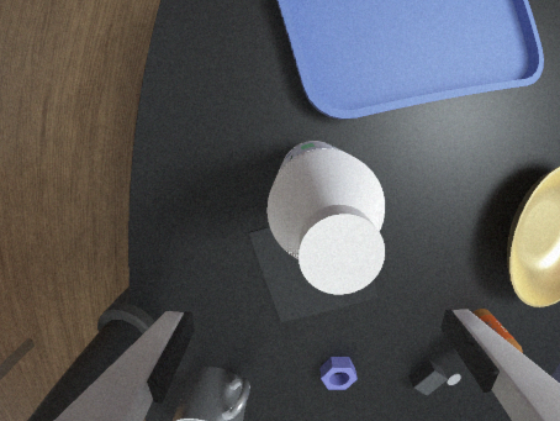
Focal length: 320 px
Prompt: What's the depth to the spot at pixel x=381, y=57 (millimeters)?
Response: 261 millimetres

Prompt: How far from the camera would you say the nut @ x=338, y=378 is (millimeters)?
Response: 351 millimetres

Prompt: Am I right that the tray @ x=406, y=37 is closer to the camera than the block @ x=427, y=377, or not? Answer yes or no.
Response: yes

